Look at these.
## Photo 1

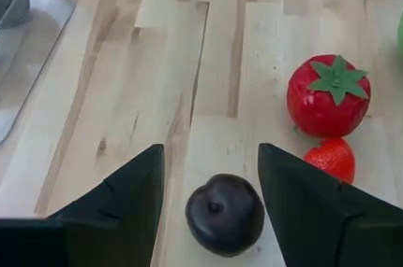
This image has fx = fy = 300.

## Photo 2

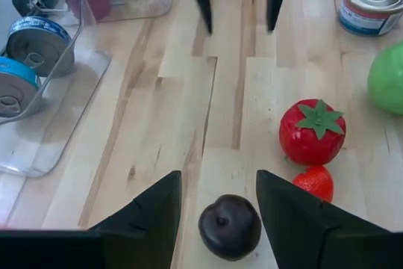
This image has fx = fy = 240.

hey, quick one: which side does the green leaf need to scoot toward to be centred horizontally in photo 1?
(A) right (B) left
(B)
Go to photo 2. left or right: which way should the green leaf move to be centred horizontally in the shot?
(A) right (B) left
(B)
